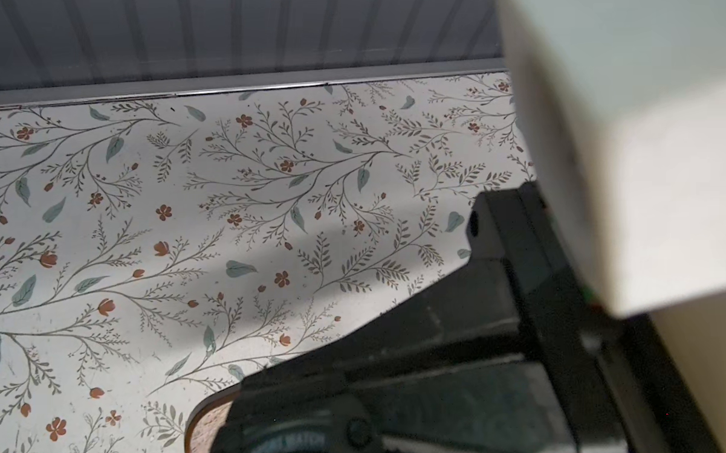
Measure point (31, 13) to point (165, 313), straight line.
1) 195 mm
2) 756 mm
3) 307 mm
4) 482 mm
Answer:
3)
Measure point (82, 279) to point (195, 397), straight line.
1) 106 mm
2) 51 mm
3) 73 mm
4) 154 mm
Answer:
4)
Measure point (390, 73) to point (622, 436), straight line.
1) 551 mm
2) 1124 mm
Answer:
1)
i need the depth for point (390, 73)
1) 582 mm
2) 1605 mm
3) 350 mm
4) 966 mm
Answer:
1)
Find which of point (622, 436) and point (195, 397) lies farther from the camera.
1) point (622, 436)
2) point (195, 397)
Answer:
2)
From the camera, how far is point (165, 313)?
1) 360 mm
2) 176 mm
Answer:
1)
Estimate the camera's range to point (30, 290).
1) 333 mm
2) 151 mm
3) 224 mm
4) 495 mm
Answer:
1)
